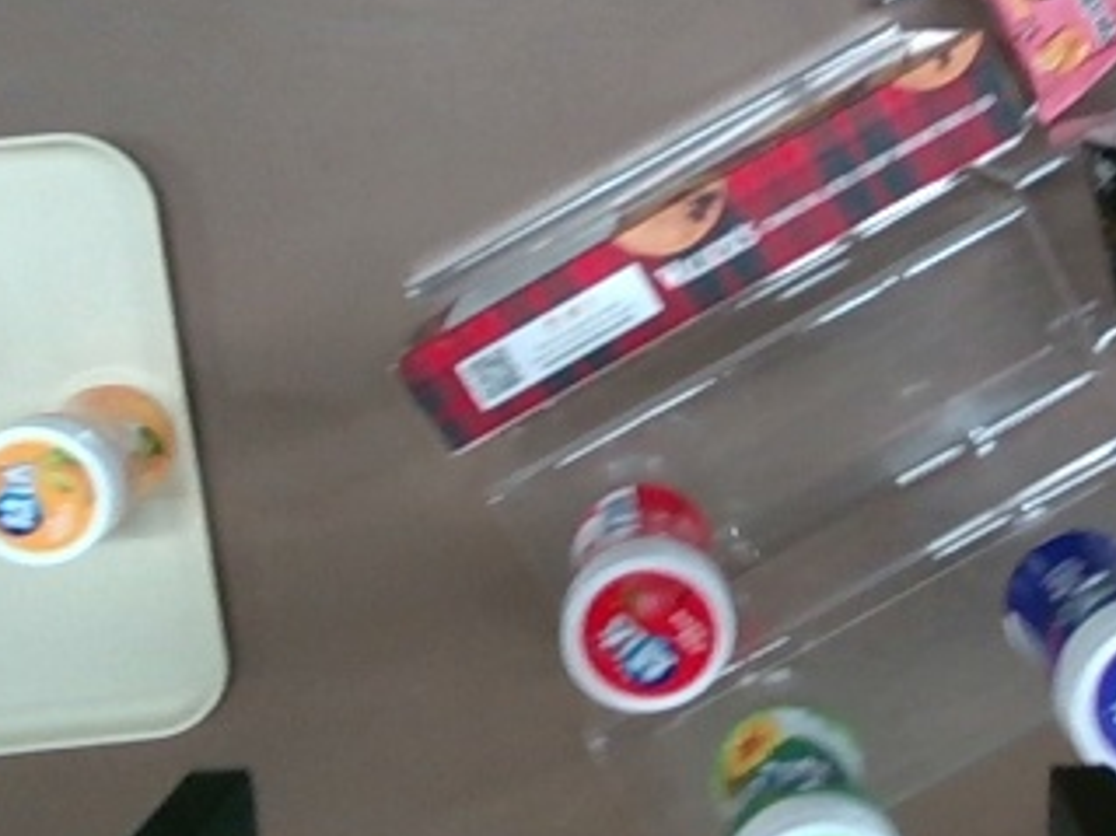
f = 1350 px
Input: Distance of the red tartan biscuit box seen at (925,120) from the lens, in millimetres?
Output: 477
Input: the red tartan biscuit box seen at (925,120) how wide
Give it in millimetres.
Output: 41
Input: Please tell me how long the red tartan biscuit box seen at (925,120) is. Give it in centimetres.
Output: 23.9
